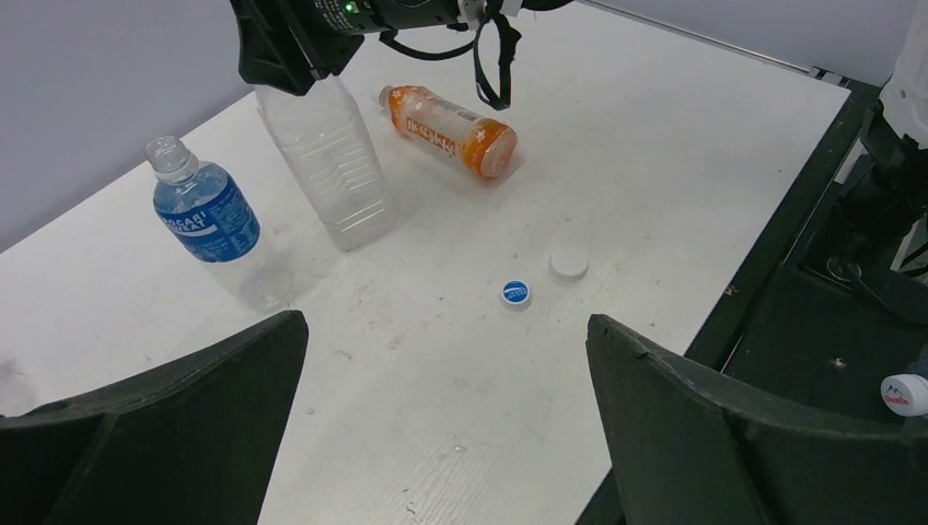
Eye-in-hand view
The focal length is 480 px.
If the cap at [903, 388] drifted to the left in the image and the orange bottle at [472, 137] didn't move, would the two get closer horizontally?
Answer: Yes
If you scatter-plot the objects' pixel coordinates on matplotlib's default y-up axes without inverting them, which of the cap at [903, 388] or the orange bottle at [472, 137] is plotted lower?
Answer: The orange bottle
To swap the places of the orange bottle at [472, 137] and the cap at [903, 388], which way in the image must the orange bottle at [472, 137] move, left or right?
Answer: Right
